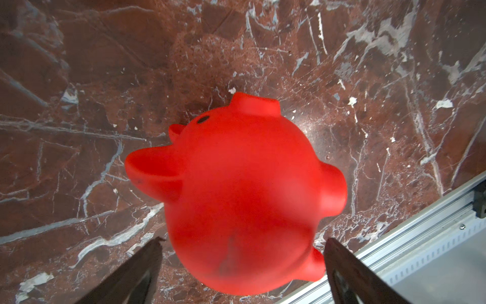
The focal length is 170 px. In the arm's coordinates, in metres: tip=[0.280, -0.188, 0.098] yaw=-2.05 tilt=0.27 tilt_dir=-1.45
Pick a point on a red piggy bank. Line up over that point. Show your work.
Red piggy bank: at (242, 182)
Going straight down, the gripper lands at: (242, 247)
Offset right in the picture ≈ -0.002 m
Offset up in the picture ≈ 0.042 m
Picture right, in the arm's axes = (cos(yaw), sin(yaw)) = (cos(-2.05), sin(-2.05)) = (-0.461, -0.887)
Picture up, in the arm's axes = (-sin(yaw), cos(yaw)) = (0.887, -0.461)
Move = offset right · picture right + offset up · picture up = -0.002 · (-0.461, -0.887) + 0.042 · (0.887, -0.461) = (0.038, -0.018) m
Goal = tip + move = (0.280, -0.188) + (0.038, -0.018) = (0.318, -0.206) m
Distance to move = √(0.038² + (-0.018)²) = 0.042 m
Lined up before moving (within 0.02 m)? 0.042 ≥ 0.02, so no
